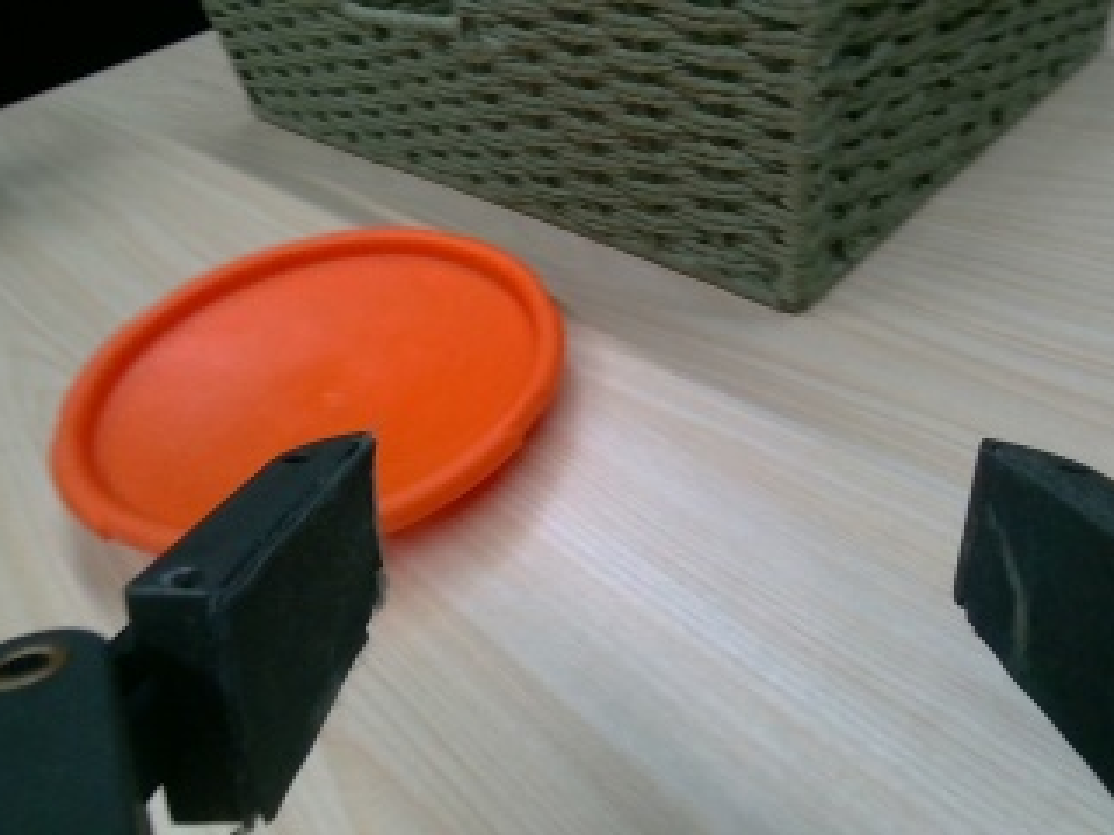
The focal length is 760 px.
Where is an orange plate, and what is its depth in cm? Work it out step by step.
Location: (381, 332)
Endpoints: (65, 408), (557, 364)
Size in pixels = sqrt((557 - 65)**2 + (408 - 364)**2) = 494 px
Actual size ~ 15.2 cm
Depth = focal length * actual size / size in pixels = 760 * 15.2 / 494 = 23.4 cm
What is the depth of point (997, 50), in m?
0.269
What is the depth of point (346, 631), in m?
0.087
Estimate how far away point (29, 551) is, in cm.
22.3
